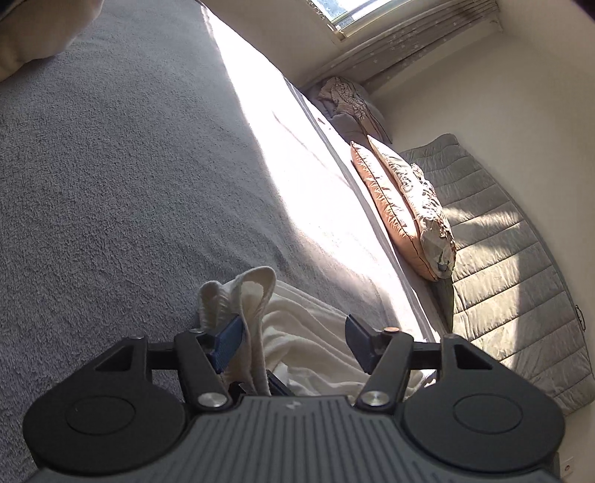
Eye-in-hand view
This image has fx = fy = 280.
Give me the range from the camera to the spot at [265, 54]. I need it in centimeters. Roughly 183.8 cm.
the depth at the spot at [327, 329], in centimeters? Roughly 26.6 cm.
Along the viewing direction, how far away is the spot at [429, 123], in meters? Roughly 1.752 m.
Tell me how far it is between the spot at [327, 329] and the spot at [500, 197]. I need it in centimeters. Roughly 145.0 cm.
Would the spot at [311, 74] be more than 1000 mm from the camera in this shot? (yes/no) Yes.
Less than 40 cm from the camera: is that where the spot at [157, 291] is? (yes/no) Yes.
